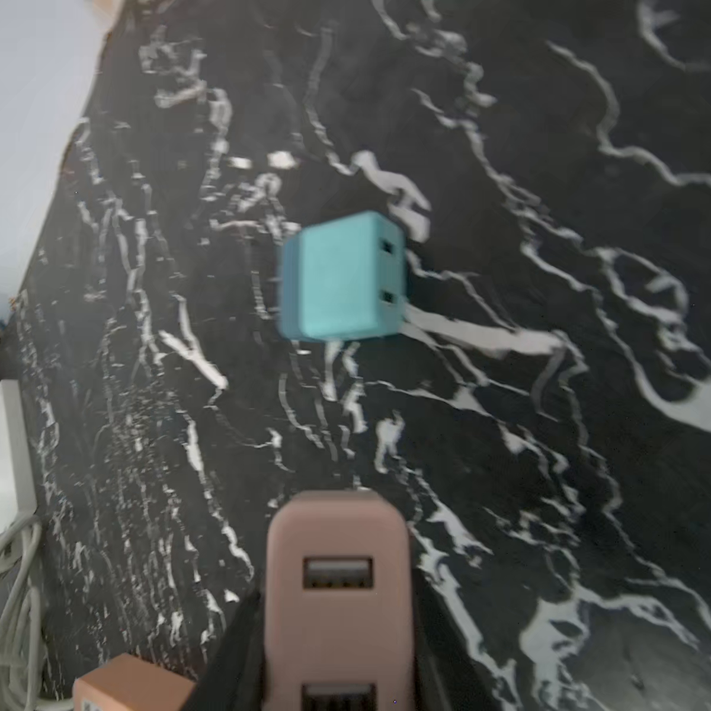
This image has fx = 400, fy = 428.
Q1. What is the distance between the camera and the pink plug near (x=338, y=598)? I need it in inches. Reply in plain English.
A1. It's about 2.8 in away.

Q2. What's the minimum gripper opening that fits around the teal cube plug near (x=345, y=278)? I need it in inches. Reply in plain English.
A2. Close to 2.1 in.

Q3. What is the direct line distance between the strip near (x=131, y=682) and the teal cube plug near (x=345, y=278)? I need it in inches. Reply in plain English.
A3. Looks like 10.4 in.

